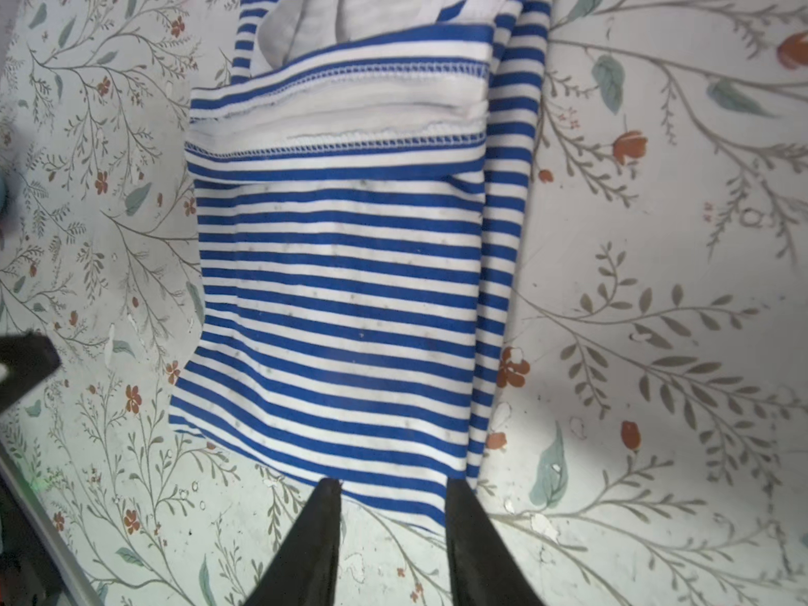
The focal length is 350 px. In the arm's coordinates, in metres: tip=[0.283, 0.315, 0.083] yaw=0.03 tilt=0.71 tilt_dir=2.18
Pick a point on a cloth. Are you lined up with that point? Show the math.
Cloth: at (360, 192)
Going straight down, the gripper lands at: (442, 448)
Gap right in the picture ~ -0.029 m
Gap up in the picture ~ 0.101 m
Picture right, in the arm's axes = (cos(yaw), sin(yaw)) = (cos(0.03), sin(0.03)) = (1.000, 0.030)
Picture up, in the arm's axes = (-sin(yaw), cos(yaw)) = (-0.030, 1.000)
Move = gap right * picture right + gap up * picture up = -0.029 * (1.000, 0.030) + 0.101 * (-0.030, 1.000) = (-0.032, 0.100) m
Goal = tip + move = (0.283, 0.315) + (-0.032, 0.100) = (0.251, 0.415) m
Length of the move = sqrt((-0.032)**2 + 0.100**2) = 0.105 m
Lined up (within 0.02 m)? 0.105 >= 0.02, so no
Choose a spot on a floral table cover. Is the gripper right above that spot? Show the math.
Floral table cover: at (687, 489)
Going straight down, the gripper lands at: (442, 448)
Gap right in the picture ~ 0.084 m
Gap up in the picture ~ -0.009 m
Picture right, in the arm's axes = (cos(yaw), sin(yaw)) = (cos(0.03), sin(0.03)) = (1.000, 0.030)
Picture up, in the arm's axes = (-sin(yaw), cos(yaw)) = (-0.030, 1.000)
Move = gap right * picture right + gap up * picture up = 0.084 * (1.000, 0.030) + (-0.009) * (-0.030, 1.000) = (0.084, -0.006) m
Goal = tip + move = (0.283, 0.315) + (0.084, -0.006) = (0.367, 0.309) m
Length of the move = sqrt(0.084**2 + (-0.006)**2) = 0.084 m
Lined up (within 0.02 m)? 0.084 >= 0.02, so no
